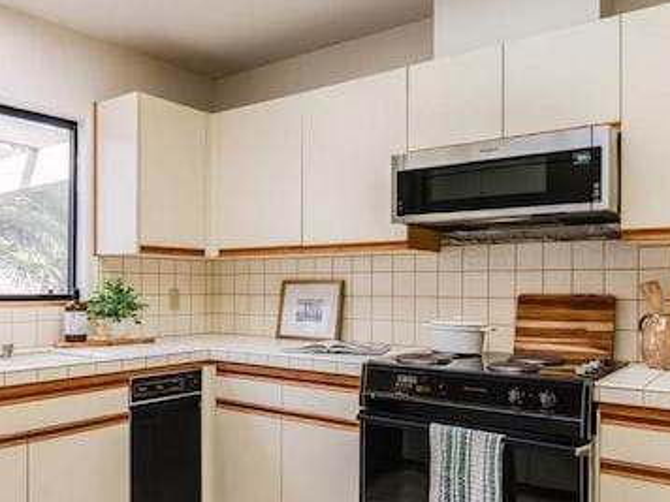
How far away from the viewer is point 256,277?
11.3 feet

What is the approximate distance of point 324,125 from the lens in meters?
2.81

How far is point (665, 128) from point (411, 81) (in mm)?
922

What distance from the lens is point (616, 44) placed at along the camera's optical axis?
2123 mm

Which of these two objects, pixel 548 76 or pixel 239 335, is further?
pixel 239 335

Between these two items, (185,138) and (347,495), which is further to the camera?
(185,138)

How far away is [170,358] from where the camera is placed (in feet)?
8.27

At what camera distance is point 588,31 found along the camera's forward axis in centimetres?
218

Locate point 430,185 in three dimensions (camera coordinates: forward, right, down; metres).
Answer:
(2.40, 0.34, -0.24)

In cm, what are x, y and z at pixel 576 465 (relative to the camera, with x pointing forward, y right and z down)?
(182, 68, 61)

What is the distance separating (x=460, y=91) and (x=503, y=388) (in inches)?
43.9

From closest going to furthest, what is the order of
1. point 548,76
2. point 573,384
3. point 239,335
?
point 573,384 → point 548,76 → point 239,335

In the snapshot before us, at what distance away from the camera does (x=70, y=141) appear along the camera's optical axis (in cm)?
308

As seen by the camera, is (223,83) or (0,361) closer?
(0,361)

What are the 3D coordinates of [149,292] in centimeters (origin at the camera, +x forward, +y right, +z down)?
(323, -96, 22)

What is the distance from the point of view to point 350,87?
274 centimetres

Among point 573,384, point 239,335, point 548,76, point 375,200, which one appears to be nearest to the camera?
point 573,384

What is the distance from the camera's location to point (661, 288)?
228 cm

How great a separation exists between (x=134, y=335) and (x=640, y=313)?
2.23 meters

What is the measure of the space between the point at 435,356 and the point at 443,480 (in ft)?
1.58

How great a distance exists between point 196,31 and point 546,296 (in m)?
1.98

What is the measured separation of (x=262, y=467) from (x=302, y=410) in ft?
1.07

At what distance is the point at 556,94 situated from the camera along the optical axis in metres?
2.22
